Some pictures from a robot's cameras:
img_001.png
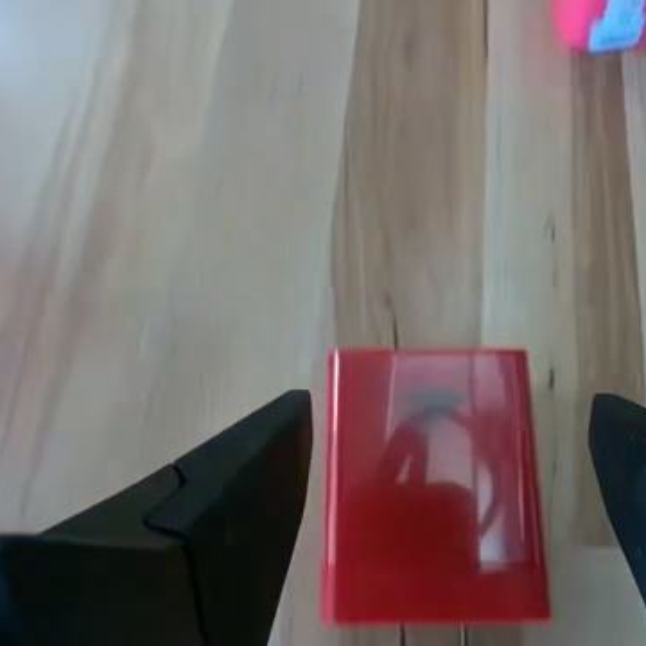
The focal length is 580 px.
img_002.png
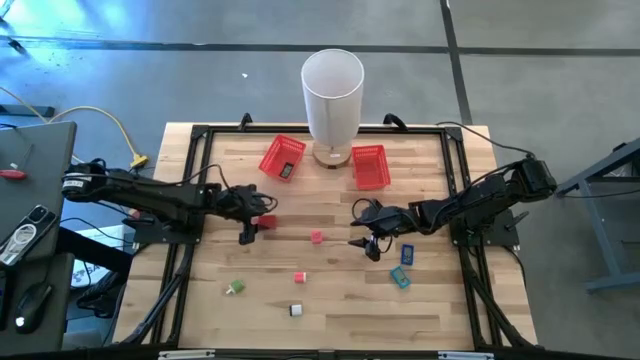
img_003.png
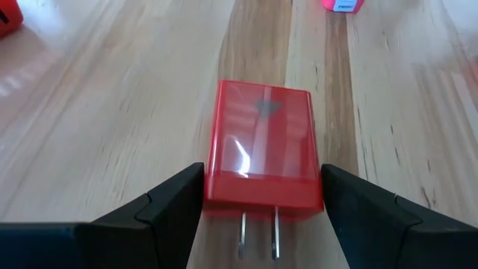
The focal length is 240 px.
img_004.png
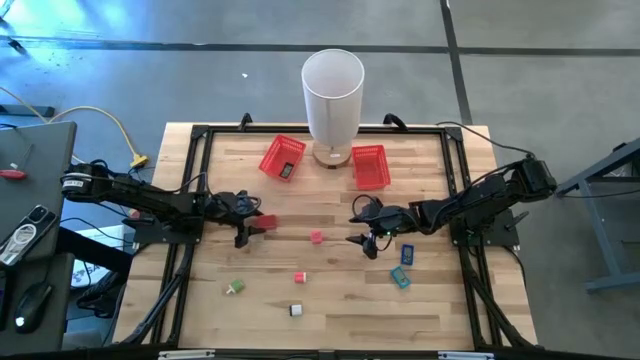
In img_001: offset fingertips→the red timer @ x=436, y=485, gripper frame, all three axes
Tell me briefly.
The move is 0.2 cm left, 1.6 cm down and 0.5 cm forward.
